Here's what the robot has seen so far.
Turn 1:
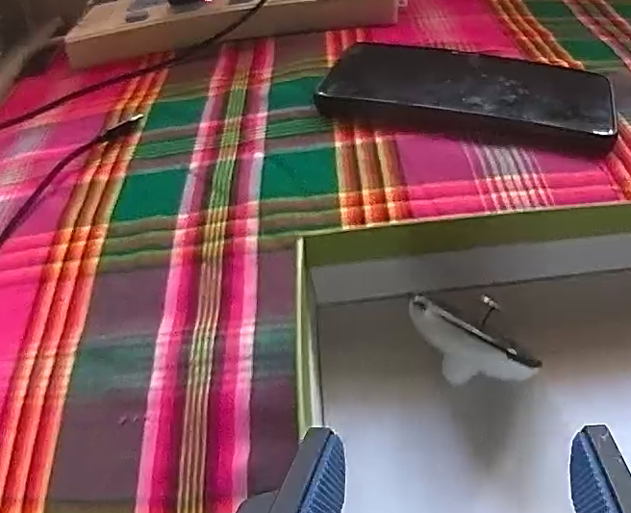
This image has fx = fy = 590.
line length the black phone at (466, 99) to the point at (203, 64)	18.8 centimetres
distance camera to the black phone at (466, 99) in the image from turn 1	29.4 centimetres
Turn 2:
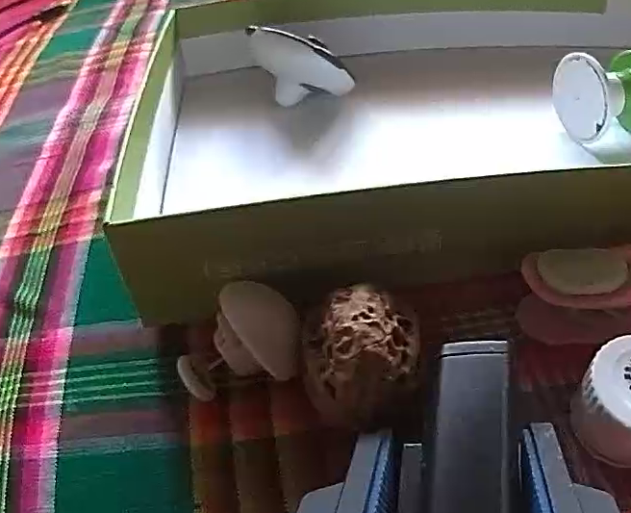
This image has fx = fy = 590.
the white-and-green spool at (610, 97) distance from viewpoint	18.3 centimetres
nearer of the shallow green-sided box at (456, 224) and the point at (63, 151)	the shallow green-sided box at (456, 224)
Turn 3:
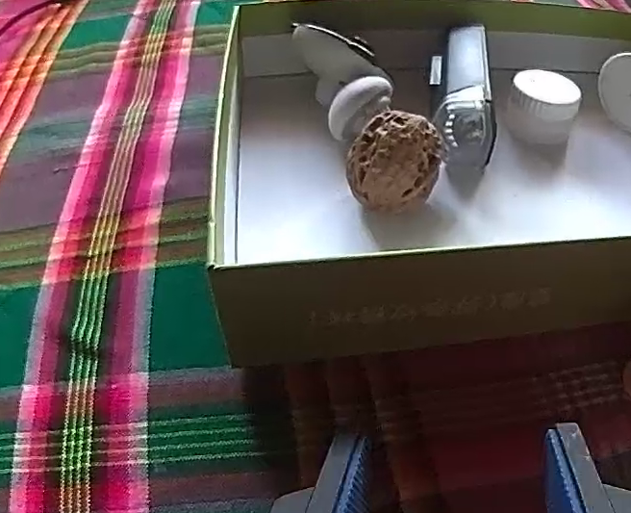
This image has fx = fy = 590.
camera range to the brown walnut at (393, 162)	16.5 centimetres
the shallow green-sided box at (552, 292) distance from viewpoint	13.4 centimetres
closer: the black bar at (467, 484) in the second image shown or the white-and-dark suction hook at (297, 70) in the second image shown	the black bar
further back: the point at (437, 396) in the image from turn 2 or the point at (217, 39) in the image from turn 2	the point at (217, 39) in the image from turn 2
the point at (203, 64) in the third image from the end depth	38.7 centimetres
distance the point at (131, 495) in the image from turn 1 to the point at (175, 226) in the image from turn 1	12.5 centimetres
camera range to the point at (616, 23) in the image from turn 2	25.1 centimetres
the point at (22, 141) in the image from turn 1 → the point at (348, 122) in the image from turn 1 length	21.6 centimetres
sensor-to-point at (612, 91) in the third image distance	21.5 centimetres
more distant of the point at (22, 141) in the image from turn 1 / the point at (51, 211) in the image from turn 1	the point at (22, 141) in the image from turn 1
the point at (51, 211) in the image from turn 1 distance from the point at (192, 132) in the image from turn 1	8.9 centimetres
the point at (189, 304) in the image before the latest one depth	15.1 centimetres
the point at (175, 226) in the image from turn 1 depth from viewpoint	26.5 centimetres
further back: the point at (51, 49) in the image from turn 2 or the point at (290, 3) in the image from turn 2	the point at (51, 49) in the image from turn 2
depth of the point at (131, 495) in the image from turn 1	17.7 centimetres
